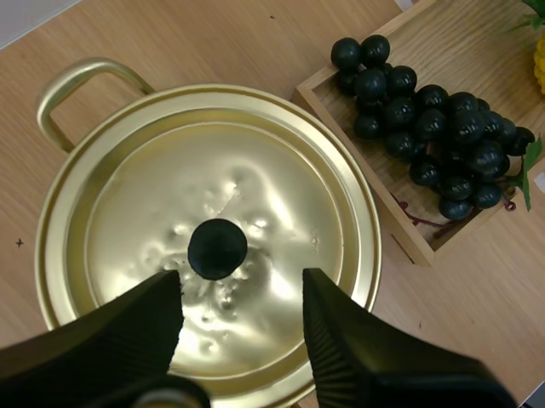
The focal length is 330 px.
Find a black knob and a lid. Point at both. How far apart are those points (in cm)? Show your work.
Black knob: pixel (217, 248), depth ≈ 14.4 cm
Lid: pixel (256, 170), depth ≈ 17.4 cm
Difference in the image plane ≈ 4.0 cm
Depth difference = 17.4 − 14.4 = 3.0 cm
Straight-line distance = √(difference in the image plane² + depth difference²) = √(4.0² + 3.0²) = 5.0 cm
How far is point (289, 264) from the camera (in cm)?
17.2
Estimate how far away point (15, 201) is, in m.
0.226
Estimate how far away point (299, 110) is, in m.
0.176
